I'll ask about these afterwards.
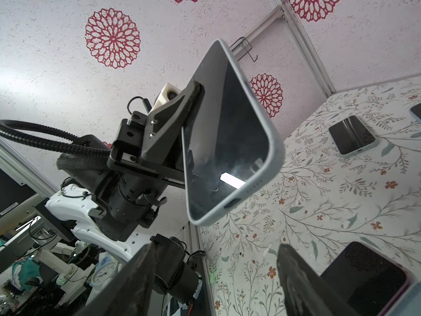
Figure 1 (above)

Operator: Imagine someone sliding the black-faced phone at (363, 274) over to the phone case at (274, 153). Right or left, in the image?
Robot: left
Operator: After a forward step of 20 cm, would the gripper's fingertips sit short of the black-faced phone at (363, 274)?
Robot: no
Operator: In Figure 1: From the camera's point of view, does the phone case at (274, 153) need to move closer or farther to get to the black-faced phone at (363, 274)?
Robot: farther
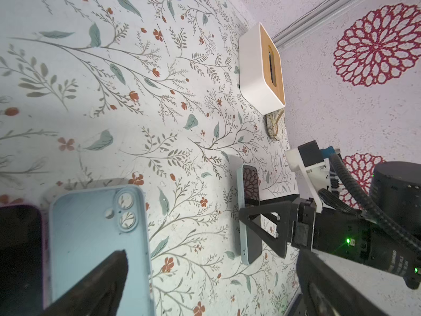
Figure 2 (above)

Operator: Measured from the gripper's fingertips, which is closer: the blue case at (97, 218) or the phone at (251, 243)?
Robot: the blue case
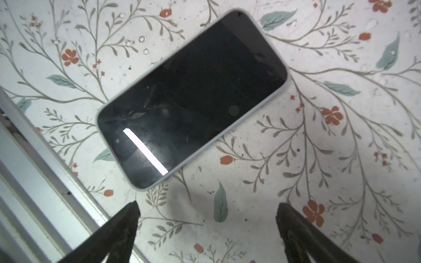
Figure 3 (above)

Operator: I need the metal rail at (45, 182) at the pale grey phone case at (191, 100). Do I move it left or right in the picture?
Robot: right
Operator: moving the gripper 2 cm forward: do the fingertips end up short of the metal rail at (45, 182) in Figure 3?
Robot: yes
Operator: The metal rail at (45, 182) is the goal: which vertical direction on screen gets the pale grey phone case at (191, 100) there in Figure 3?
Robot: down
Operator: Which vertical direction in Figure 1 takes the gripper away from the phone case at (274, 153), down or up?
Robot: down
